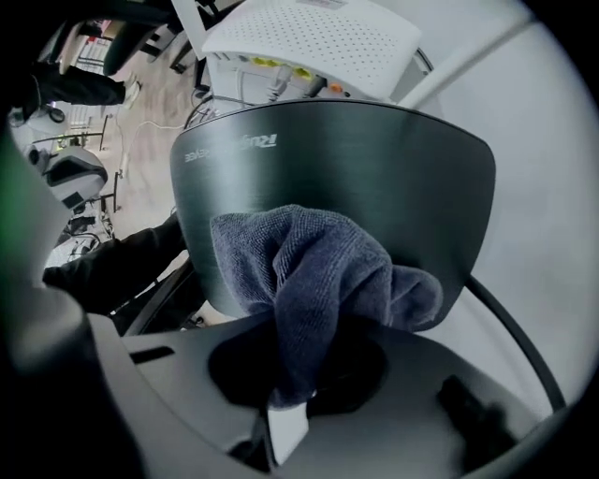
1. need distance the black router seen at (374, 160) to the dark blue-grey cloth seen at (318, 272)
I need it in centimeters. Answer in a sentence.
distance from the black router seen at (374, 160) to the dark blue-grey cloth seen at (318, 272) is roughly 6.6 centimeters
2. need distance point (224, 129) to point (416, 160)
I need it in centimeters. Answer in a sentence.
distance from point (224, 129) to point (416, 160) is roughly 11.5 centimeters
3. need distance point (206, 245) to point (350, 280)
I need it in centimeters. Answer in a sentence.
distance from point (206, 245) to point (350, 280) is roughly 10.8 centimeters
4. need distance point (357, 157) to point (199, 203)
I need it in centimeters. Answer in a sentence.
distance from point (357, 157) to point (199, 203) is roughly 10.8 centimeters
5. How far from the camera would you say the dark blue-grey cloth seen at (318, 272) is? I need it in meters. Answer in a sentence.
The dark blue-grey cloth seen at (318, 272) sits 0.067 meters from the camera.
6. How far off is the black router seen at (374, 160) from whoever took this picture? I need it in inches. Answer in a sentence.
The black router seen at (374, 160) lies at roughly 2.6 inches from the camera.
